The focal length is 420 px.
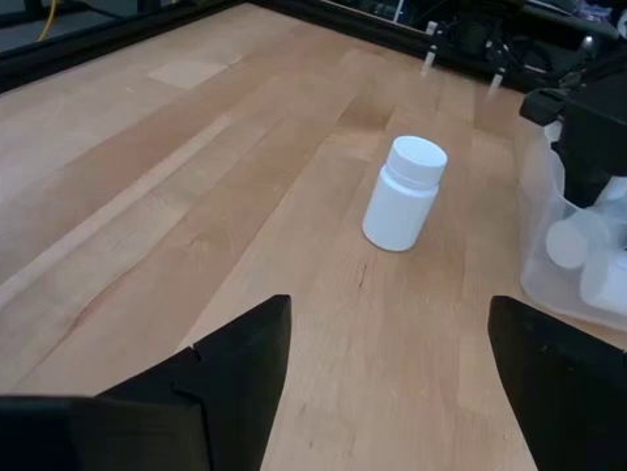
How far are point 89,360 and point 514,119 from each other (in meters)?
0.546

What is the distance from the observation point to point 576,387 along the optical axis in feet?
0.215

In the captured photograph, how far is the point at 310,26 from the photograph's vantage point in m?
0.664

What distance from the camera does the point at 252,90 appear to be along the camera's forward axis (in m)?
0.445

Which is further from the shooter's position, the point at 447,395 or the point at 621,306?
the point at 621,306

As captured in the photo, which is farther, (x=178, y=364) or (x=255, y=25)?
(x=255, y=25)

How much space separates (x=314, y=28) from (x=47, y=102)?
0.434 meters

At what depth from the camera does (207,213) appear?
0.287 metres

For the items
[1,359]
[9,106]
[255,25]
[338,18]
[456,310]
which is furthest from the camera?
[338,18]

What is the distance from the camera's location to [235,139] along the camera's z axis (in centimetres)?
36.6

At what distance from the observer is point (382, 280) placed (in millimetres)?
271

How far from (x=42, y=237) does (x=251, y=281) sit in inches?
4.69

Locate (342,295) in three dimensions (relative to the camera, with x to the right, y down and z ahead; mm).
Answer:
(18, 36, 255)

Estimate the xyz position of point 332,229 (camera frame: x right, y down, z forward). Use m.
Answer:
(0.014, -0.004, 0.301)

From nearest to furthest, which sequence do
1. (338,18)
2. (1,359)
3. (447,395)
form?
(1,359) → (447,395) → (338,18)

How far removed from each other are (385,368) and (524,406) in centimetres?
14.3

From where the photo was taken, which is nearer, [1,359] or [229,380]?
[229,380]

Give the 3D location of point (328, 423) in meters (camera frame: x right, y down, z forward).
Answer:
(0.007, 0.087, 0.194)

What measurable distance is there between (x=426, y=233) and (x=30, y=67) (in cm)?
35.8

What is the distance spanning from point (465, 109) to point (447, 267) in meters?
0.321

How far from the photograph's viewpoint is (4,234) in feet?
0.795

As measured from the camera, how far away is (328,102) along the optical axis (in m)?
0.462

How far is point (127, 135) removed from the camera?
33.9 cm
